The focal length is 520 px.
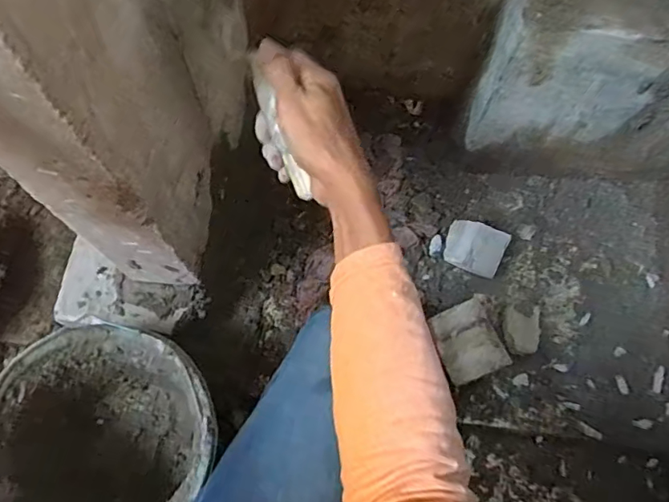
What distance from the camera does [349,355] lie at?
0.41 metres

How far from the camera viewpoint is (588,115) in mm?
726

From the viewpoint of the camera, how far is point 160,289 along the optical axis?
0.72 meters

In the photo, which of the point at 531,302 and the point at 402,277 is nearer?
the point at 402,277

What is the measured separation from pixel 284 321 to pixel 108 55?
479 millimetres

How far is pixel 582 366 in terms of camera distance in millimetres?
771

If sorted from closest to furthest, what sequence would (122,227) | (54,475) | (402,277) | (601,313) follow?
1. (402,277)
2. (122,227)
3. (54,475)
4. (601,313)

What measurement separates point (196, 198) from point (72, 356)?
25.0cm

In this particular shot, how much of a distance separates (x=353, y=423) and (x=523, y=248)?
564 mm

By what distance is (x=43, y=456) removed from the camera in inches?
28.87

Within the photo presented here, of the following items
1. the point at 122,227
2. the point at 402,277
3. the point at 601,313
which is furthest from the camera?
the point at 601,313

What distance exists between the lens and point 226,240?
832 mm

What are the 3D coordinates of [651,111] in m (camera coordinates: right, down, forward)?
(0.429, -0.189, 0.705)

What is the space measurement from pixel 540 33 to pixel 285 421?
0.52m

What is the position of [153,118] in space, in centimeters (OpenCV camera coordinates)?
(-17.9, -13.2, 52.0)

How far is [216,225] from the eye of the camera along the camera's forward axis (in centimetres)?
83.1

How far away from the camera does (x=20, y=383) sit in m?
0.63

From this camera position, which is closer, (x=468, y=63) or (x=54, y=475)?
(x=54, y=475)

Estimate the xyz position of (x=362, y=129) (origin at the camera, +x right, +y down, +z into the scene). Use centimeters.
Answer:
(4.6, -20.0, 86.0)

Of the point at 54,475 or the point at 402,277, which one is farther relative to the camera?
the point at 54,475

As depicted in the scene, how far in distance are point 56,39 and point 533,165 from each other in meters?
0.74

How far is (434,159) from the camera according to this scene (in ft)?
2.92

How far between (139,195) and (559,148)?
67.1cm
